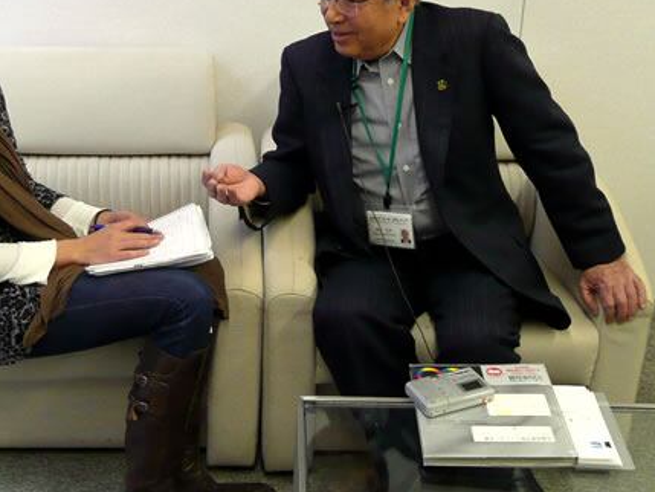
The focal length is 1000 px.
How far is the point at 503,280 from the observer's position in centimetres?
234

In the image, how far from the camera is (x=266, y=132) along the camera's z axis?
305cm

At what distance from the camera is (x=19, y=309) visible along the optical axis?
2108 mm

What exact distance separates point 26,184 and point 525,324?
122 centimetres

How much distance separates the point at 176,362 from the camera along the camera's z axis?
2.14 metres

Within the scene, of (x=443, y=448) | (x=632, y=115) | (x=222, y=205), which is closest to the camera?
(x=443, y=448)

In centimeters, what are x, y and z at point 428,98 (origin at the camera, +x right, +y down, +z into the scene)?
(23, -34, 233)

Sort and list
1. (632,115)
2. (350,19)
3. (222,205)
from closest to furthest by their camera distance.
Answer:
(350,19) < (222,205) < (632,115)

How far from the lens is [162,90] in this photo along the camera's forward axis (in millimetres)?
2790

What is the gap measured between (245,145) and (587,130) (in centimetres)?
108

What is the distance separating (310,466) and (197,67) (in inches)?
53.7

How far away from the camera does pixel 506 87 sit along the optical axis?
2.35 metres

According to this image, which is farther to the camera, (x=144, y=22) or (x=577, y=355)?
(x=144, y=22)

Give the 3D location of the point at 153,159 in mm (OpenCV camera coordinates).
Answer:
(-499, -247, 2850)

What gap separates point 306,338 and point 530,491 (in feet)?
2.22

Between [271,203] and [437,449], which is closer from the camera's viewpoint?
[437,449]

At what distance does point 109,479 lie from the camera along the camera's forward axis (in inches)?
96.3

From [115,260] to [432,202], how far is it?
76 cm

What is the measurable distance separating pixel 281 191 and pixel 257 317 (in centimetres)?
33

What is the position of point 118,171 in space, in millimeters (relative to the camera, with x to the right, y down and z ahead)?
(-595, -210, 2820)

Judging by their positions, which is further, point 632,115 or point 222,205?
point 632,115

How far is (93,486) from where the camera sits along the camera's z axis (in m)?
2.42

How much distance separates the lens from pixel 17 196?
2195 mm
